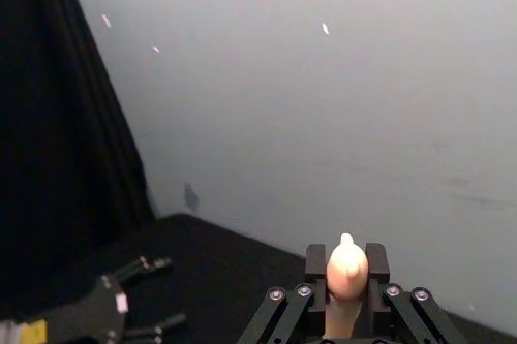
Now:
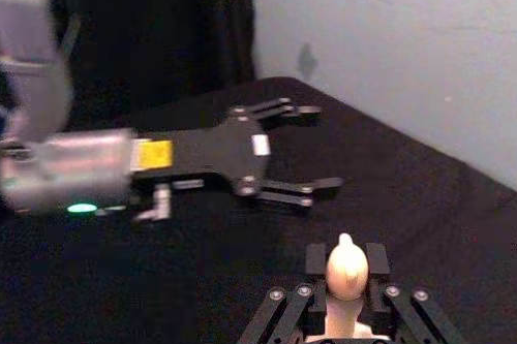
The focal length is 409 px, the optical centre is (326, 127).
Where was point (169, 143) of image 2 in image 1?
[43, 323]
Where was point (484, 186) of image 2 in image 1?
hidden
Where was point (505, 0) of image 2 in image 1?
[303, 142]
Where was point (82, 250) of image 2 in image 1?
out of view
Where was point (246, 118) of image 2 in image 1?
[110, 284]
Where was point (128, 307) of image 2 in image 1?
out of view
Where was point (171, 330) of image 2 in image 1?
out of view
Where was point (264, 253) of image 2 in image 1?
out of view
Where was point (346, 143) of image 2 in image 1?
[225, 267]
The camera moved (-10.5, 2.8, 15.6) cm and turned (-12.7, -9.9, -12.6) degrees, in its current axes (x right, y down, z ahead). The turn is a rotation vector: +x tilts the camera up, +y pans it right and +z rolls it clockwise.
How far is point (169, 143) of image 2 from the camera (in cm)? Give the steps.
Same point in image 1: (43, 323)
Lens distortion: small
Without the rotation = (43, 323) rotated by (12.7, 9.9, 12.6) degrees = (129, 160)
Shift in x = 129 - 169 = -40 px
Pixels from centre = 129 - 326 = -197 px
Depth = (focal length * move right - pixels from centre * move ahead) / shift = (409 * (-10.5) - (-197) * 15.6) / (-40) = (-4294.5 - (-3073.2)) / (-40) = -1221.3 / (-40) = 30.5 cm
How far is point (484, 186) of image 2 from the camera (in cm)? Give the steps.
Same point in image 1: hidden, so can't triangulate
Estimated depth ~ 46.6 cm
